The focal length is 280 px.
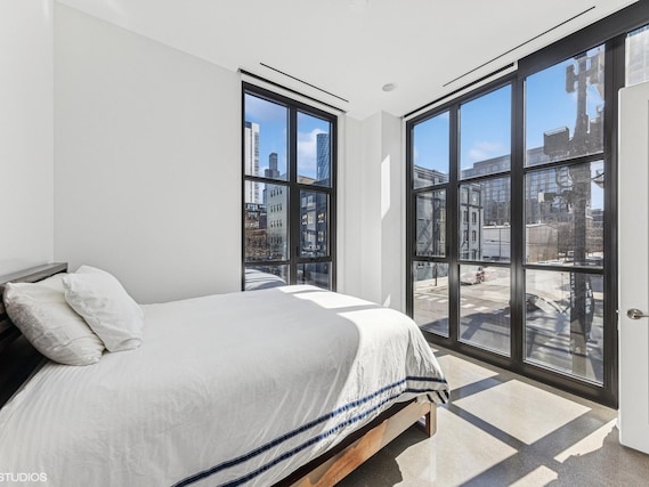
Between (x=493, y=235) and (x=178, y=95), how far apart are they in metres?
3.47

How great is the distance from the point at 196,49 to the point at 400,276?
137 inches

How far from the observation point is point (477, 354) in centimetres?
308

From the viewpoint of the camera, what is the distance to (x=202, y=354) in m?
1.17

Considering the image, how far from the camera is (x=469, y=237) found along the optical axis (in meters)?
3.23

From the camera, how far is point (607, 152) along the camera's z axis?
224cm

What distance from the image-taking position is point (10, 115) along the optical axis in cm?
138

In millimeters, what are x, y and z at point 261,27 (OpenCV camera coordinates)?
(-521, -1786, 2267)

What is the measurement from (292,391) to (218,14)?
2703 mm

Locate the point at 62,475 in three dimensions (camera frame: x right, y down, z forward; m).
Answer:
(-0.67, 0.59, 0.69)

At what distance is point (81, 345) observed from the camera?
1.07 m

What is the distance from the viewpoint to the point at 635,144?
173 centimetres

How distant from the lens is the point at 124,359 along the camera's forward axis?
110 centimetres

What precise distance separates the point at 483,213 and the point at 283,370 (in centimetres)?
288

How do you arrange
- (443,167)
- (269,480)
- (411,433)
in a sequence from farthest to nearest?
(443,167) > (411,433) > (269,480)

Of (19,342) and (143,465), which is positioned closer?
(143,465)

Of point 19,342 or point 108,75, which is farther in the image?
point 108,75

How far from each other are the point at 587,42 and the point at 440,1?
131 cm

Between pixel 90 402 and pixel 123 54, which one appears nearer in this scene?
pixel 90 402

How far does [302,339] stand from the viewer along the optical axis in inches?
54.4

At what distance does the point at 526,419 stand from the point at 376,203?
260 cm

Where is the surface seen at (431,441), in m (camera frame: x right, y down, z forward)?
(0.70, 1.30, 1.83)

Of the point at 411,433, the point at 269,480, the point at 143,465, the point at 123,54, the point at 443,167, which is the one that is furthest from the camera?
the point at 443,167
